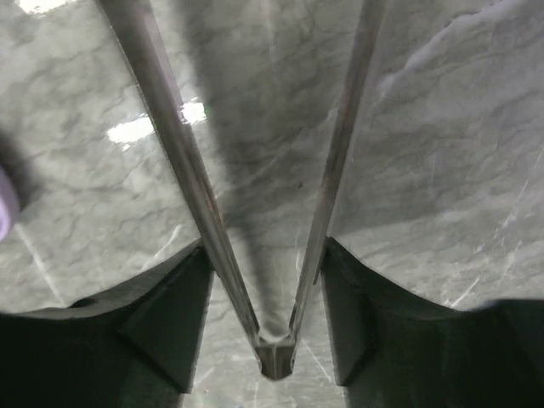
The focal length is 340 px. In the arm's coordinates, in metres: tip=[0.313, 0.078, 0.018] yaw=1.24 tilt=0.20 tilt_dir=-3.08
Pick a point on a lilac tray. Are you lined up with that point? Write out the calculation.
Lilac tray: pixel (14, 207)
Where the gripper would land: (268, 230)
Offset right in the image ≈ -0.107 m
Offset up in the image ≈ 0.017 m
Image right, in the arm's axes = (cos(yaw), sin(yaw)) = (cos(1.24), sin(1.24)) = (0.325, 0.946)
Image up, in the arm's axes = (-sin(yaw), cos(yaw)) = (-0.946, 0.325)
Move = offset right * image right + offset up * image up = -0.107 * (0.325, 0.946) + 0.017 * (-0.946, 0.325) = (-0.051, -0.096) m
Goal = tip + move = (0.313, 0.078) + (-0.051, -0.096) = (0.262, -0.018) m
Distance to move = sqrt((-0.051)^2 + (-0.096)^2) = 0.109 m
Lined up (within 0.02 m)? 0.109 >= 0.02, so no
